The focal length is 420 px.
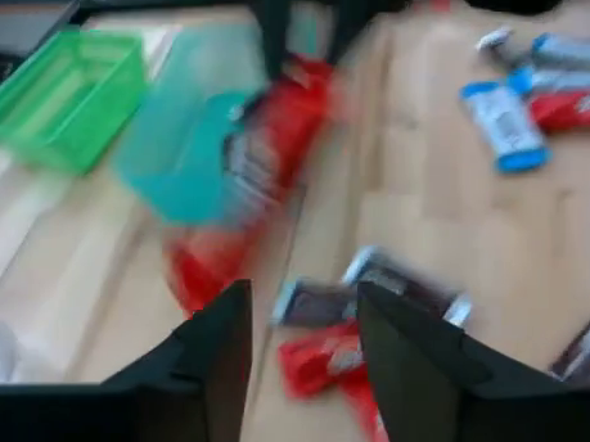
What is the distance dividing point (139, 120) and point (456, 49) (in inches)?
11.80

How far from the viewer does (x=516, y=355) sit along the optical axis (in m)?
0.238

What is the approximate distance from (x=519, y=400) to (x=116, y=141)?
16.09 inches

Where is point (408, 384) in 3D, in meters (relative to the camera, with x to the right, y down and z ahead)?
(0.021, 0.030, 0.077)

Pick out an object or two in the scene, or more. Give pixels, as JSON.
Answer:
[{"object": "red candy", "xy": [271, 139]}]

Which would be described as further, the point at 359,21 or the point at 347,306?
the point at 347,306

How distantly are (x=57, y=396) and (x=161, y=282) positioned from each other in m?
0.275

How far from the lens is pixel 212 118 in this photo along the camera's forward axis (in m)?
0.393

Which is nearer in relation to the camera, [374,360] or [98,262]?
[374,360]

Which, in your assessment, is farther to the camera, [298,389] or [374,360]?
[298,389]

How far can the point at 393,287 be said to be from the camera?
260mm

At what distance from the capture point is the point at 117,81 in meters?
0.372

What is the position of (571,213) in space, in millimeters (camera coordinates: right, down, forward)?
(183, -5, 286)

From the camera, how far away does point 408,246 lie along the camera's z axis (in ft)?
0.943

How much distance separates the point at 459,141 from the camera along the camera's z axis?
33.6cm

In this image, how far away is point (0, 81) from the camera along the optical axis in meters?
0.475

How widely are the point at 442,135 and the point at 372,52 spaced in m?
0.133

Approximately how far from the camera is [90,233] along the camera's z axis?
33.1 centimetres
